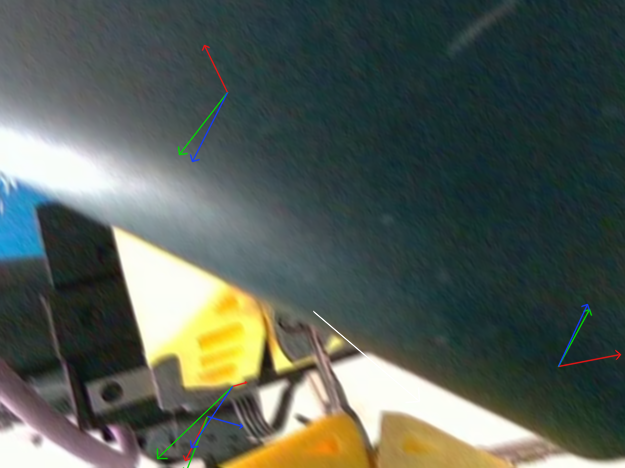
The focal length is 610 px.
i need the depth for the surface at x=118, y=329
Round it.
roughly 7 inches

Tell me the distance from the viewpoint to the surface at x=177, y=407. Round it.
roughly 6 inches

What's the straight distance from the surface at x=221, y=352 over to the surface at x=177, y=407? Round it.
roughly 1 inch

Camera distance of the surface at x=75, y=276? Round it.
roughly 7 inches

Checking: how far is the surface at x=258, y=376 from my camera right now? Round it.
roughly 6 inches

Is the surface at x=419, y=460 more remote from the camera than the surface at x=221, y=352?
no

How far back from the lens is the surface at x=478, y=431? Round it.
roughly 12 inches

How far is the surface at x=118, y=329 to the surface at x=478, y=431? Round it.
roughly 8 inches

